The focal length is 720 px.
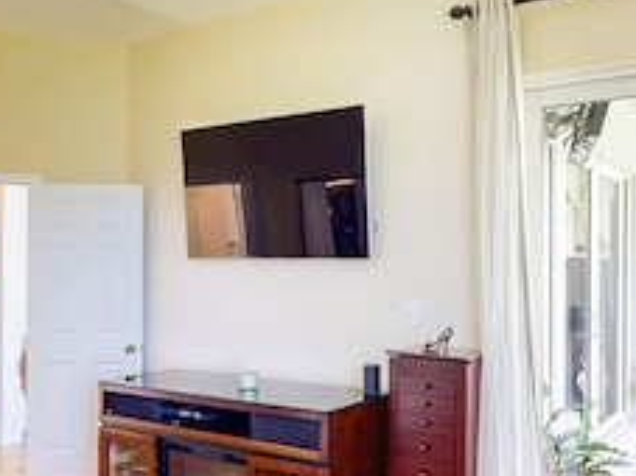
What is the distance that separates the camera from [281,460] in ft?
11.3

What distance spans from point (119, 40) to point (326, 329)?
257 cm

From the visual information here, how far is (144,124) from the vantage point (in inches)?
203

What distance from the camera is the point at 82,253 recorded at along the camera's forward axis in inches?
198

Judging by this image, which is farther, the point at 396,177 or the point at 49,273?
the point at 49,273

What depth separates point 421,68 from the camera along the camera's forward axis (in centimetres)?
360

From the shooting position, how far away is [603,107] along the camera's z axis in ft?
10.2

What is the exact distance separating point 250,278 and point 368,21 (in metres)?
1.63

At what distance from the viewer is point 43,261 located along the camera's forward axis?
5.05 metres

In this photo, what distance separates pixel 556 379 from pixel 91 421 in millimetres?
3170

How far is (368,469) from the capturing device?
3453 millimetres

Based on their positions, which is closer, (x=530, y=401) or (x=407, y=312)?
(x=530, y=401)

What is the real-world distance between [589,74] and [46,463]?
416 centimetres

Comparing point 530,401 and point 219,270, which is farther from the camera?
point 219,270

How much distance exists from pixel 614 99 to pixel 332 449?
80.5 inches

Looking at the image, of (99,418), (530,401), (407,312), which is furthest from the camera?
(99,418)

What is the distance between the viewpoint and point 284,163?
4070 millimetres

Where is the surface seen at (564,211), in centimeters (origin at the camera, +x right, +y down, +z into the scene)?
(119, -13, 327)

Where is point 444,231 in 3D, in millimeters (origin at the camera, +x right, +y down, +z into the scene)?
(646, -33, 3520)

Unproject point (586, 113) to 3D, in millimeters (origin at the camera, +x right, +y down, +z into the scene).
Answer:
(1258, -581, 3177)

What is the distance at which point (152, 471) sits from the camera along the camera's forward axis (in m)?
4.04

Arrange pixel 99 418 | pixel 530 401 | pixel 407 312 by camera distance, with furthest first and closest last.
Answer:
pixel 99 418
pixel 407 312
pixel 530 401

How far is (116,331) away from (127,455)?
99 cm
